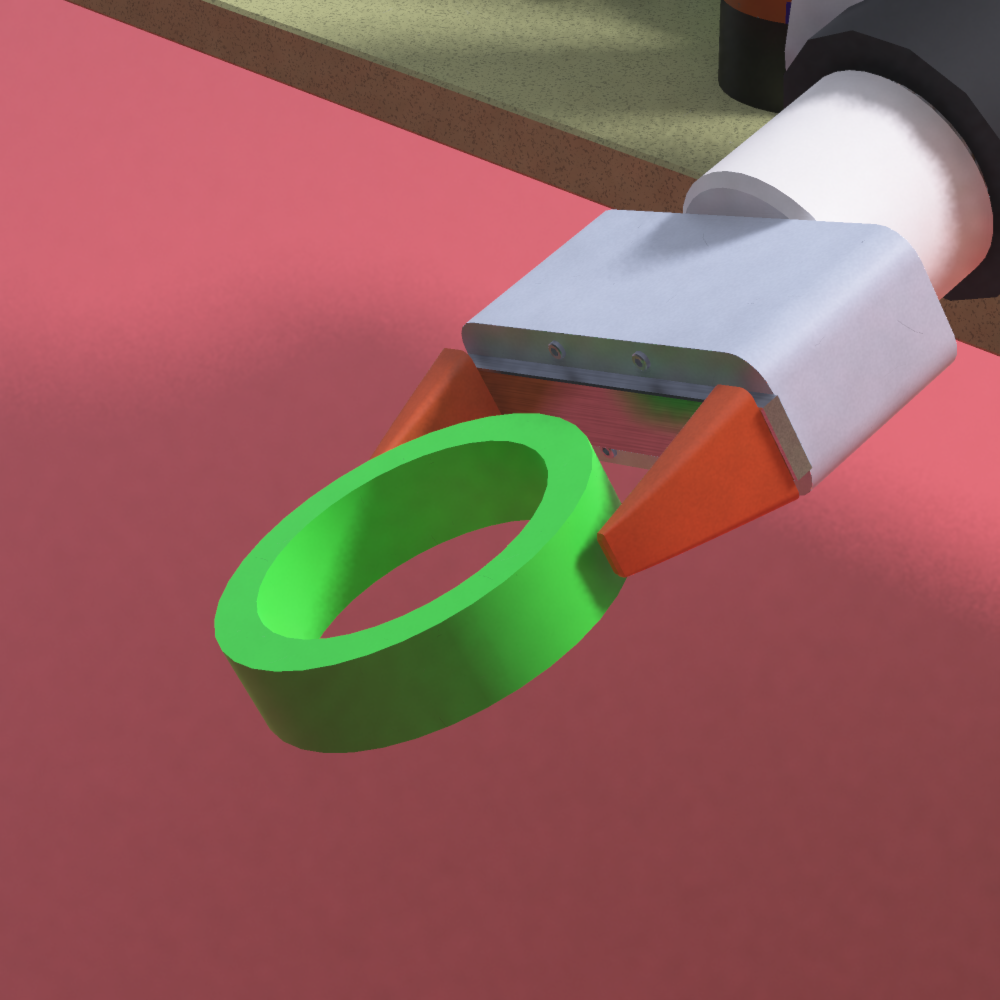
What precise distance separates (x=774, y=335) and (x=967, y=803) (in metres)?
1.313

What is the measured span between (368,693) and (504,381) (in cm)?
12.4

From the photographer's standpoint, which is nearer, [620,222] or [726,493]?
[726,493]

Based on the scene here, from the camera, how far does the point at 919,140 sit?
68.7 cm

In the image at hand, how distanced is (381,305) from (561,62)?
1400mm

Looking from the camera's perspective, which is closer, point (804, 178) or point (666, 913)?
point (804, 178)

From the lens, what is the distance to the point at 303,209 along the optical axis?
283.2cm

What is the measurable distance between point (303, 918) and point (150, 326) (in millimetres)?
932

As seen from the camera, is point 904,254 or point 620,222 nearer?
point 904,254

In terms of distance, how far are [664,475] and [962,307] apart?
0.443m

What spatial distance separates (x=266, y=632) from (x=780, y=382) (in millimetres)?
131

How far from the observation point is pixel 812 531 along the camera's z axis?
7.312 feet

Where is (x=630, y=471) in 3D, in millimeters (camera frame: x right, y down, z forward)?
(110, -24, 2322)

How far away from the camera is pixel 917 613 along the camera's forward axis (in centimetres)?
211.4

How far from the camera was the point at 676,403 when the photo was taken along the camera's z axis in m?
0.646

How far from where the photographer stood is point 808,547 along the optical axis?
7.236 ft

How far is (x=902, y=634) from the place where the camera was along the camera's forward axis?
208.7 centimetres

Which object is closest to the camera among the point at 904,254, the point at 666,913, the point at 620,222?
the point at 904,254

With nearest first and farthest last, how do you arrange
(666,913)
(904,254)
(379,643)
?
1. (379,643)
2. (904,254)
3. (666,913)

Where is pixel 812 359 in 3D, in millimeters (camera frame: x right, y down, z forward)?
(71, -32, 629)

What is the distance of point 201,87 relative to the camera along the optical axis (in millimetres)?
3153

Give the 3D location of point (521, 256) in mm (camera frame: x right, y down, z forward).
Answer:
(21, -240, 2721)

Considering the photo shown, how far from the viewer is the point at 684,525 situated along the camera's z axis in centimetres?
61.9
